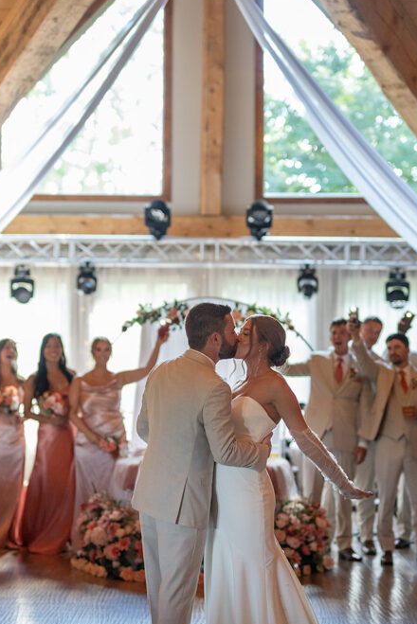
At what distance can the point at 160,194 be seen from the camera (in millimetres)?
13430

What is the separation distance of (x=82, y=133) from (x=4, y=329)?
2.71 m

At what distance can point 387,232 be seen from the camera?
13.1 meters

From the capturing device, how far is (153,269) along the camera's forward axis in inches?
529

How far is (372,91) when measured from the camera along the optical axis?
13.5 m

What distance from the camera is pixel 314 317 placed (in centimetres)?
1334

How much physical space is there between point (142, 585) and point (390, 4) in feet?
16.1

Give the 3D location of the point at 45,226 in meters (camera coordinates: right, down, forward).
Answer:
(-2.02, -1.06, 13.07)

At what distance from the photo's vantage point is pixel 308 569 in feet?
22.9

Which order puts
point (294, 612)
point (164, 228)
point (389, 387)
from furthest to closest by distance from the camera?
point (164, 228)
point (389, 387)
point (294, 612)

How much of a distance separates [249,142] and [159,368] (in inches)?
369

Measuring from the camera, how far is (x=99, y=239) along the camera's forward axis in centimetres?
1229

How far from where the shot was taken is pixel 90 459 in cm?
806

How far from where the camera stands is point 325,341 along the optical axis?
1333 cm

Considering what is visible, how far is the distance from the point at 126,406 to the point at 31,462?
4.65 ft

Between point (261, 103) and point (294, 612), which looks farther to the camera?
point (261, 103)

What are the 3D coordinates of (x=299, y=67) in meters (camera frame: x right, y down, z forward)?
(0.66, -1.77, 7.65)

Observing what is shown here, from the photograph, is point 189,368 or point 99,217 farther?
point 99,217

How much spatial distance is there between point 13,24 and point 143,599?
16.0 feet

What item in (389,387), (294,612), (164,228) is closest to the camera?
(294,612)

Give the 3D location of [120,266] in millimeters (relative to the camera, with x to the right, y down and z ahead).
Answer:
(-1114, -577, 13354)

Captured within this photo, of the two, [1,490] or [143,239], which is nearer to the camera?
[1,490]

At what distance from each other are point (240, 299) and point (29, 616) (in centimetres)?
810
